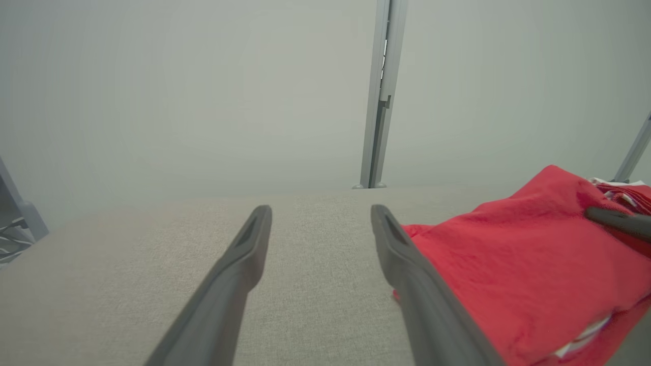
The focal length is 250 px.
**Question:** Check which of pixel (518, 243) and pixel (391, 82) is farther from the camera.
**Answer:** pixel (391, 82)

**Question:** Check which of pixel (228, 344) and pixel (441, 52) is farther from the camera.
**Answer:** pixel (441, 52)

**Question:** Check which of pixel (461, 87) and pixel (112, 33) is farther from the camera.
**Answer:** pixel (461, 87)

